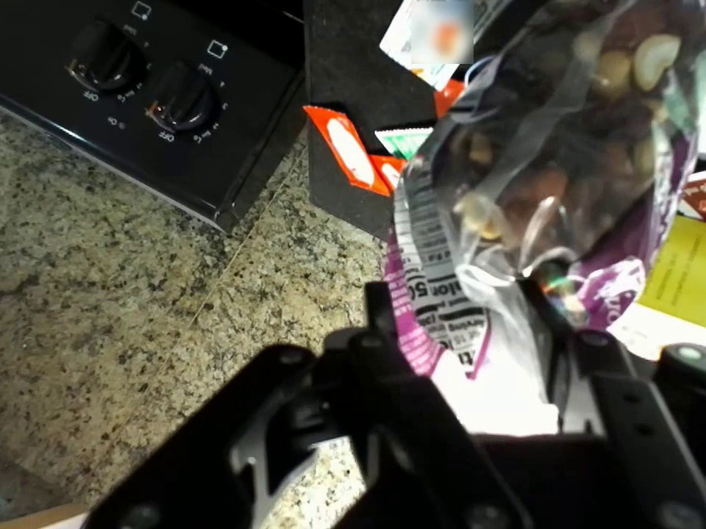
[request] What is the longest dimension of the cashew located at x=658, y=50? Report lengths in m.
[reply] 0.016 m
